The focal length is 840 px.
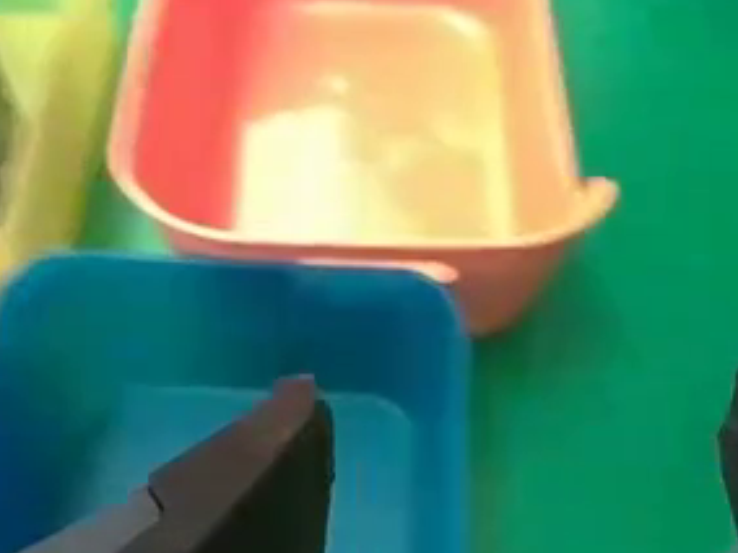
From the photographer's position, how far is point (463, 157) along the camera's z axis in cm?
35.2

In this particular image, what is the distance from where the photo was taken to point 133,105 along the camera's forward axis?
25.7 cm

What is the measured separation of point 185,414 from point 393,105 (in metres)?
0.161

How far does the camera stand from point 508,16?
1.201 feet

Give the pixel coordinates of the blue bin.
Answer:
(219, 408)

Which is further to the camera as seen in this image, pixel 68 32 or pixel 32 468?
pixel 68 32

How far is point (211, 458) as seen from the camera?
8.1cm

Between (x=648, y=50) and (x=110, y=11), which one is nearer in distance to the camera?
(x=110, y=11)

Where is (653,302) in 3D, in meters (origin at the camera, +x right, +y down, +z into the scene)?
(0.110, 0.010, 0.317)

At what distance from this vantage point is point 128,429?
28.2cm

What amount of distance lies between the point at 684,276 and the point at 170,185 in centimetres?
19.6

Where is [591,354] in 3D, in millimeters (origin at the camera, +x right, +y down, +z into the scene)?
(82, 29, 304)

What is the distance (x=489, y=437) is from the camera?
0.938ft

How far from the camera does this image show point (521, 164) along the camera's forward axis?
32.7 centimetres

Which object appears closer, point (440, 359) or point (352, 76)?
point (440, 359)

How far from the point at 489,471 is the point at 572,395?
42 mm

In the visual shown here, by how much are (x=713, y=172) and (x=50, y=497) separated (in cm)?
28.5

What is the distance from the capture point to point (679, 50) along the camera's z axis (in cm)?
39.7
